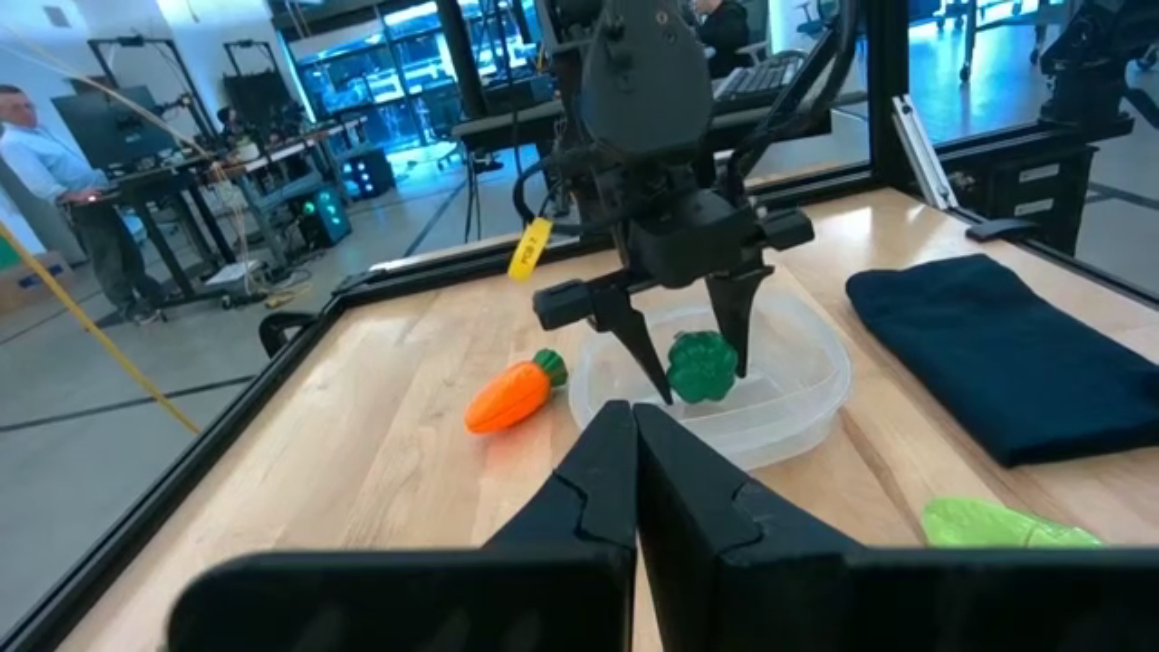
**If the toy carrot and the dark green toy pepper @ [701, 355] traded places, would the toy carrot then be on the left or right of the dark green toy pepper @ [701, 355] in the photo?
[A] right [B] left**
[A]

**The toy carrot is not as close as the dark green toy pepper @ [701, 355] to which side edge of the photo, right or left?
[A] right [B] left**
[A]

